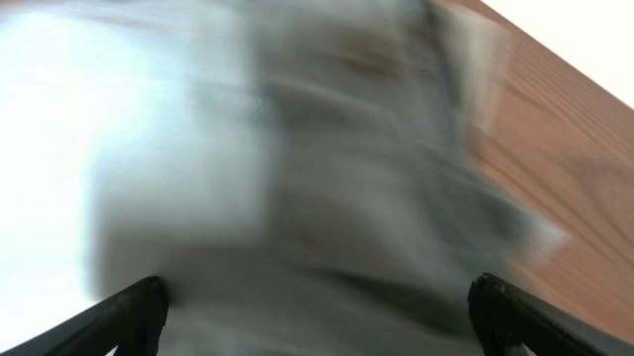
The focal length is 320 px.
[request] Next: depth of pixel (228, 42) minus depth of pixel (97, 182).
a. 4.4 in b. 1.5 in c. 2.5 in
[reply] b
[request] Pixel (354, 99) vs pixel (167, 317): is the first one nearer the camera?
a. Yes b. No
[reply] b
[request] Of the two, pixel (69, 241) and pixel (466, 113), which is closest to the camera?
a. pixel (466, 113) b. pixel (69, 241)
[reply] b
[request] How far is pixel (535, 16) from where the picture was taken?
a. 11.3 in b. 5.5 in c. 22.9 in d. 46.7 in
[reply] a
[request] How distant is pixel (167, 317) from pixel (466, 113)?
a. 3.7 in b. 2.1 in c. 6.3 in d. 10.9 in
[reply] d
[request] Estimate how far pixel (228, 42) lies from pixel (97, 182) in the physical scene.
a. 5.4 in b. 11.1 in
[reply] a
